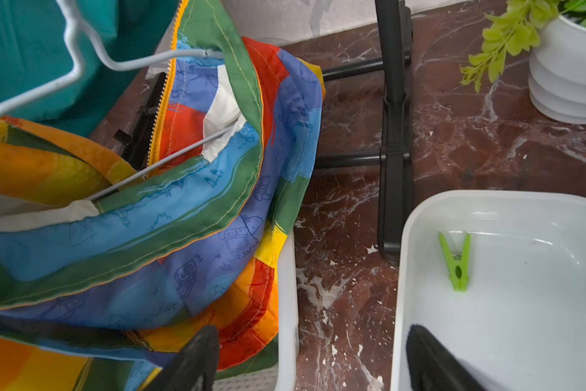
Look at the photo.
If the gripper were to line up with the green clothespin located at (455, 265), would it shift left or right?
Right!
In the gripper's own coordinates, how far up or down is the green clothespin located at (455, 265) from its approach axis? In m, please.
The gripper should go 0.09 m down.
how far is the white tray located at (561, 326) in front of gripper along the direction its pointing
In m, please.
0.09 m along the approach axis.
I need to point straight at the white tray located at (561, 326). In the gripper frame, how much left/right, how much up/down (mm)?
Move 214 mm to the right and 107 mm down.
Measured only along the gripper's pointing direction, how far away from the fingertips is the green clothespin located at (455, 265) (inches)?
5 in or so.
